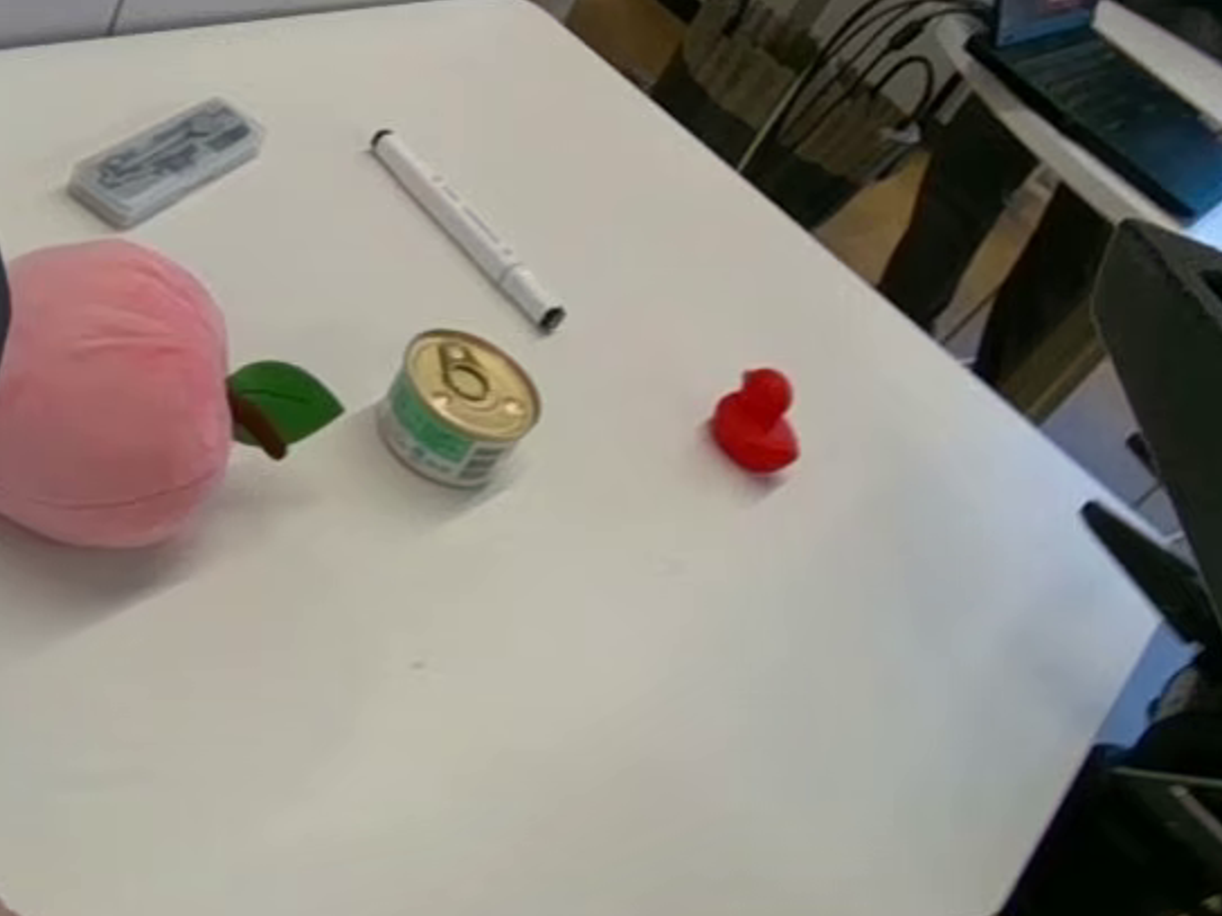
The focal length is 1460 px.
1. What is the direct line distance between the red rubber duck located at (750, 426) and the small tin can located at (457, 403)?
19.0 cm
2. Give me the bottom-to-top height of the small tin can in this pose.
4.4 cm
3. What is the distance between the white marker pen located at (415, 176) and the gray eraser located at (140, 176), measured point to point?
16.3 cm
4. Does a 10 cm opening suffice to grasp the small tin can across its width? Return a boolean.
true
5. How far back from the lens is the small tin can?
61.3 cm
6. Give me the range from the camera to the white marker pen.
78.9 cm
